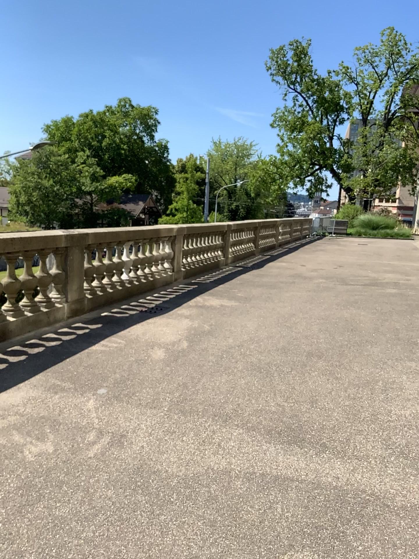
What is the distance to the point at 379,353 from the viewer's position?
4664mm

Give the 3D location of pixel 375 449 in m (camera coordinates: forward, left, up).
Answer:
(2.91, -1.04, -1.10)

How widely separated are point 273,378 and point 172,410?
1.09 meters

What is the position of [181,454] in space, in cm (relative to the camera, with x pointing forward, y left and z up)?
(279, 16, -108)

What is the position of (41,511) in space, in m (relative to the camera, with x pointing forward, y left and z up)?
(2.22, 0.80, -1.13)

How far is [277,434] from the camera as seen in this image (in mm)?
3078

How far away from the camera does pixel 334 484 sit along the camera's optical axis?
2.54 m

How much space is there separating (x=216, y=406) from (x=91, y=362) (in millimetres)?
1396

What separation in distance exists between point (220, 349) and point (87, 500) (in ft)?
8.60

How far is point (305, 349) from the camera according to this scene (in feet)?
15.9

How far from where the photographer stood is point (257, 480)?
2.56 metres

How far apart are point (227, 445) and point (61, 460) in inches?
39.0

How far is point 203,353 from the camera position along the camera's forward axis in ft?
15.3

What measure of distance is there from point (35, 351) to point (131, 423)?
6.62 ft

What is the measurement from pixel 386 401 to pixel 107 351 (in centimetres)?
259

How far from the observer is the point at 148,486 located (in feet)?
8.05

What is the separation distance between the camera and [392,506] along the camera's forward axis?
94.1 inches

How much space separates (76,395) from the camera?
11.6 ft
